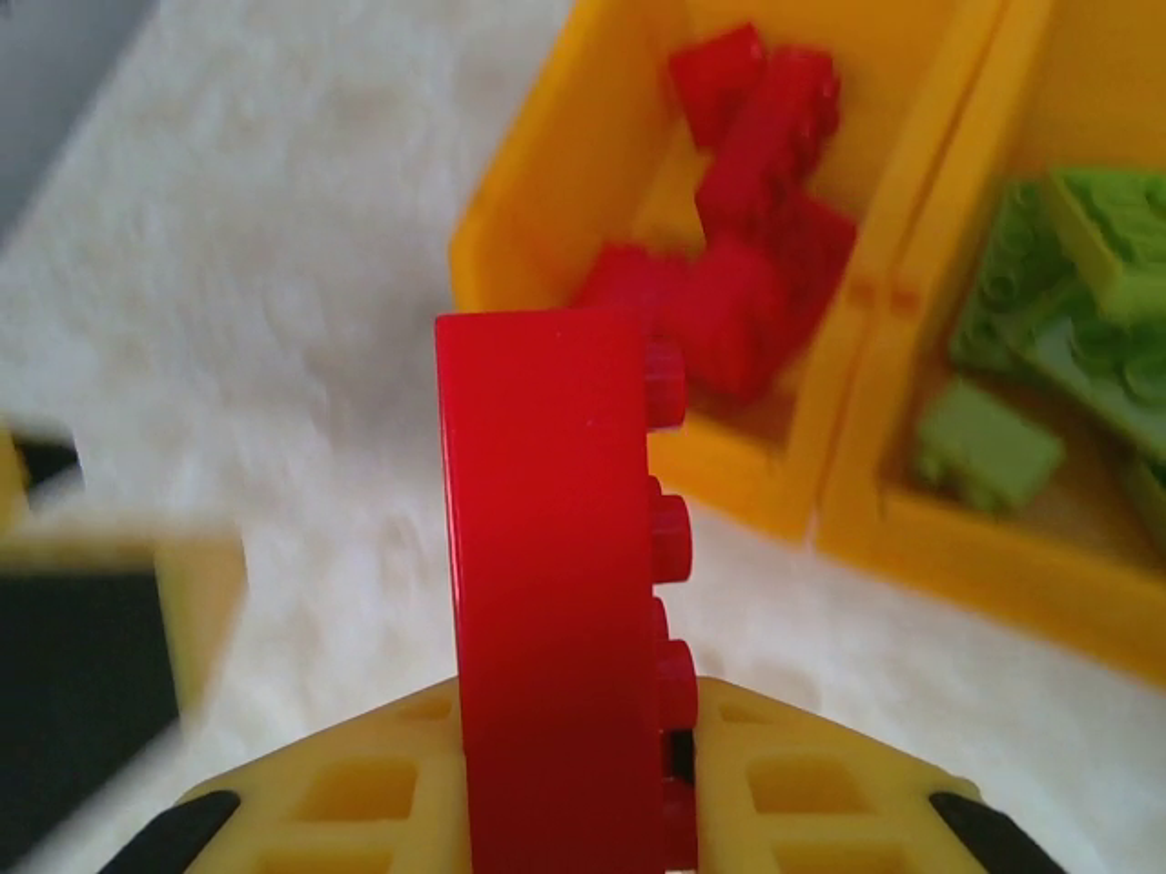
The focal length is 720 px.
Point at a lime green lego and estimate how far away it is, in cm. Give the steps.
Location: (977, 447)
Endpoints: (957, 494), (1010, 410)
Apparent span = sqrt((1010 - 957)^2 + (494 - 410)^2) = 99 px
True span: about 2.6 cm
Depth = focal length * true span / apparent span = 720 * 2.6 / 99 = 18.9 cm
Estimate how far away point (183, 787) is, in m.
0.29
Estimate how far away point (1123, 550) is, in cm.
19.5
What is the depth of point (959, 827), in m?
0.06
